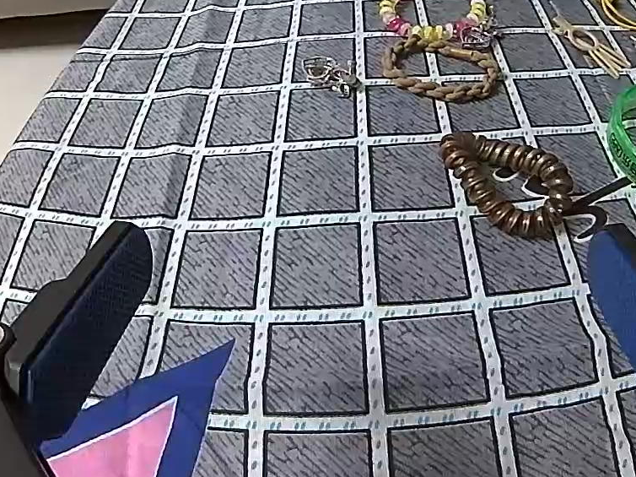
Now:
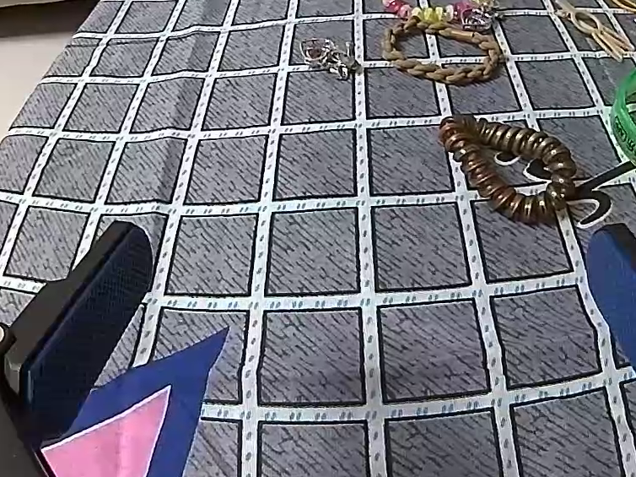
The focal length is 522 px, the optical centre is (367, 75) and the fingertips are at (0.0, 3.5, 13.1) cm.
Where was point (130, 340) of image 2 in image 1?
[136, 352]
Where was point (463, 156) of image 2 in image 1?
[463, 173]
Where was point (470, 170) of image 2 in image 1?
[469, 187]
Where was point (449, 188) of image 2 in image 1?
[448, 204]
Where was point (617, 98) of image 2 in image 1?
[614, 115]
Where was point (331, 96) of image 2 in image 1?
[333, 113]
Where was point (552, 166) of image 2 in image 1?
[549, 182]
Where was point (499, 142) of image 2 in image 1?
[497, 159]
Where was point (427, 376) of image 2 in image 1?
[428, 386]
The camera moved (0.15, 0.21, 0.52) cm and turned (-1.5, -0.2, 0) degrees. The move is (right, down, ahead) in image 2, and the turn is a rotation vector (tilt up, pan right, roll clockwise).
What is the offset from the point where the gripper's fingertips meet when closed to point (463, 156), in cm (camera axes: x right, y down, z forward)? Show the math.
Match in image 1: (463, 173)
Lens distortion: small
Without the rotation = (463, 173) rotated by (1.5, 0.2, 0) degrees = (464, 159)
Shift in y = 159 − 156 = 3 px, too small to triangulate
Depth by eye ≈ 19.9 cm
Right of the camera = (x − centre x) × depth ÷ focal length = (463 − 367) × 19.9 ÷ 522 = 3.7 cm
Down from the camera = (y − centre y) × depth ÷ focal length = (156 − 75) × 19.9 ÷ 522 = 3.1 cm
Offset = (right, down, depth) − fingertips = (3.7, 3.1, 19.9) − (0.0, 3.5, 13.1) = (3.7, -0.4, 6.8) cm
Between the fingers? no
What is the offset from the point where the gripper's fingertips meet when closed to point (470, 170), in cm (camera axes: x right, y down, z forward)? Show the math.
Match in image 1: (469, 187)
Lens distortion: small
Without the rotation = (469, 187) rotated by (1.5, 0.2, 0) degrees = (470, 173)
Shift in y = 173 − 170 = 3 px, too small to triangulate
Depth by eye ≈ 19.6 cm
Right of the camera ≈ 4.0 cm
Down from the camera ≈ 3.7 cm
Offset = (right, down, depth) − fingertips = (4.0, 3.7, 19.6) − (0.0, 3.5, 13.1) = (4.0, 0.2, 6.5) cm
Between the fingers? no
